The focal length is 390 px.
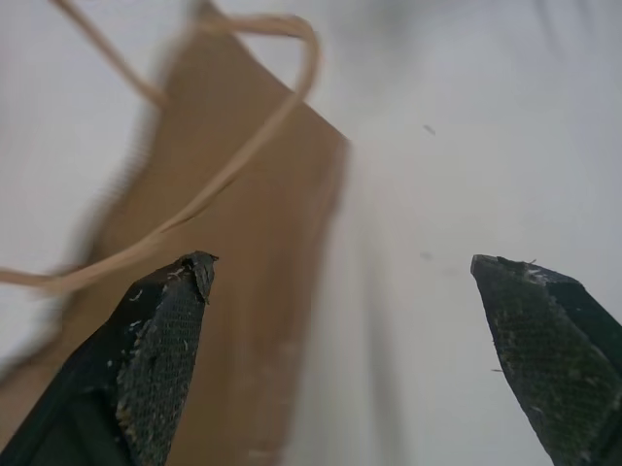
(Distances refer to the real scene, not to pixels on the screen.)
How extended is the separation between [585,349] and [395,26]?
31.3 cm

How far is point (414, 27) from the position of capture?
30.7 centimetres

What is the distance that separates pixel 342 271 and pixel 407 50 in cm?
18.8

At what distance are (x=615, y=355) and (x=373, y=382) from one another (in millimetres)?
164

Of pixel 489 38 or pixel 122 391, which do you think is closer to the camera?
pixel 122 391

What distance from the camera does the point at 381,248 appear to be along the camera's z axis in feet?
0.788

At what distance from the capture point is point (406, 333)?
21.7 cm

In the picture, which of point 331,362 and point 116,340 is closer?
point 116,340

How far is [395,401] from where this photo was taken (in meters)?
0.204

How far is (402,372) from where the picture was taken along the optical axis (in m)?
0.209

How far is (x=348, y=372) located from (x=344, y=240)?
8.0 cm

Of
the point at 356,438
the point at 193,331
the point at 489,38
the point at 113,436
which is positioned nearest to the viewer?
the point at 113,436

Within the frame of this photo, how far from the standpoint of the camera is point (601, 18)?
0.285 m

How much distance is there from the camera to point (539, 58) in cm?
28.0

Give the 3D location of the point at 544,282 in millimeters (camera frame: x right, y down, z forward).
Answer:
(47, 9, 76)

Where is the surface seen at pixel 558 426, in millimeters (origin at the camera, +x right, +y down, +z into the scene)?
(46, 35, 70)

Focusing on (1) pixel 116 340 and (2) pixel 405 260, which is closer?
(1) pixel 116 340

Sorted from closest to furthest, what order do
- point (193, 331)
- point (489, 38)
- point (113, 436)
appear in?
point (113, 436) < point (193, 331) < point (489, 38)

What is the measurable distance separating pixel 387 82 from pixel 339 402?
0.227 meters

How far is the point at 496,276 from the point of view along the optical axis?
9.4 centimetres

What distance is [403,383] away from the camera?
207mm

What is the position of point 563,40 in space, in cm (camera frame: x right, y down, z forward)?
(18.9, -14.7, 28.3)
